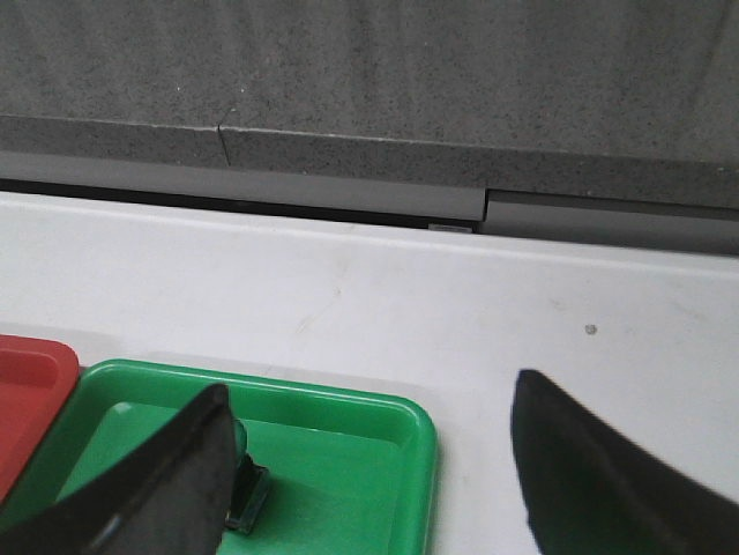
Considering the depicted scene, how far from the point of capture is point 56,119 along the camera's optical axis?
50.0cm

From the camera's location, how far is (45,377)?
16.13 inches

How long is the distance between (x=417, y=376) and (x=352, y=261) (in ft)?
0.420

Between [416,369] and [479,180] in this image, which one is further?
[479,180]

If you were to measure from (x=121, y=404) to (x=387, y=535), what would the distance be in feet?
0.678

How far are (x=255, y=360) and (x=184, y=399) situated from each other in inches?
2.28

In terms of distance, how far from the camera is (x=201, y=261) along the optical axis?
1.661 ft

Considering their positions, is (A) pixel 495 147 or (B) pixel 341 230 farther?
(B) pixel 341 230

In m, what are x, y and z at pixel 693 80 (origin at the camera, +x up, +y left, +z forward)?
(0.156, -0.279, 0.488)

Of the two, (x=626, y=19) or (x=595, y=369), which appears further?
(x=626, y=19)

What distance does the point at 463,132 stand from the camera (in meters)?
0.453

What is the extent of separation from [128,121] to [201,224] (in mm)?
109

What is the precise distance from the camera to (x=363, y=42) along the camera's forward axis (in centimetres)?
57.1

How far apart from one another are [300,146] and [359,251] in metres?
0.104

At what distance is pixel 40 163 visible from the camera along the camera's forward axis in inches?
21.36

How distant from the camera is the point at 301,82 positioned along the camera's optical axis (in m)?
0.520

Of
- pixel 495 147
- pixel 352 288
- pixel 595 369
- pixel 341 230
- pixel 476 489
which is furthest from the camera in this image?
pixel 341 230

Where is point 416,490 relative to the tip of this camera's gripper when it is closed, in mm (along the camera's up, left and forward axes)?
(-98, -26, 211)

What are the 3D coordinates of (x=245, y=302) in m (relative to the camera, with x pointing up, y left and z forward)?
(-0.032, 0.100, 0.470)

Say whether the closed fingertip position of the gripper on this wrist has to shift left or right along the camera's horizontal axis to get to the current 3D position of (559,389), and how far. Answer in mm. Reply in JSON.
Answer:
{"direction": "right", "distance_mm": 32}

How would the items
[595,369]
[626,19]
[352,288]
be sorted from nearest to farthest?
1. [595,369]
2. [352,288]
3. [626,19]

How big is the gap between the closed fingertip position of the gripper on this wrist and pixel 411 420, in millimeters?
253

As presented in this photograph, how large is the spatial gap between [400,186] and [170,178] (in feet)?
0.725

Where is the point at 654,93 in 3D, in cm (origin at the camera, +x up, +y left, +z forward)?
(14.2, -24.0, 47.8)

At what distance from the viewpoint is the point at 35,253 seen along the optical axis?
20.68 inches

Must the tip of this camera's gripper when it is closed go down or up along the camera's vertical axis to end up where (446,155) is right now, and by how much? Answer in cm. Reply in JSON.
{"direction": "up", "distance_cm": 11.7}

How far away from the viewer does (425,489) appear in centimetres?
32.8
